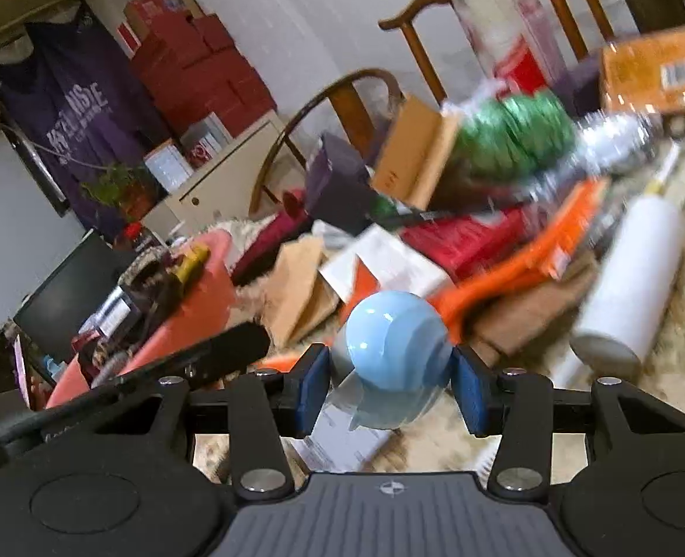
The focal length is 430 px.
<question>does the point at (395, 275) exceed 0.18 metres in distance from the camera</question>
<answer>yes</answer>
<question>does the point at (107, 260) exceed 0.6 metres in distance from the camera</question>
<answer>yes</answer>
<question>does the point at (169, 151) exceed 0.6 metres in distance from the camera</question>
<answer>yes</answer>
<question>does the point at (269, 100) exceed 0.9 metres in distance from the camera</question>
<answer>yes</answer>
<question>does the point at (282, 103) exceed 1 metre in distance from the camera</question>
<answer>yes</answer>
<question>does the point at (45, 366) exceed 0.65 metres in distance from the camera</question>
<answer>yes</answer>
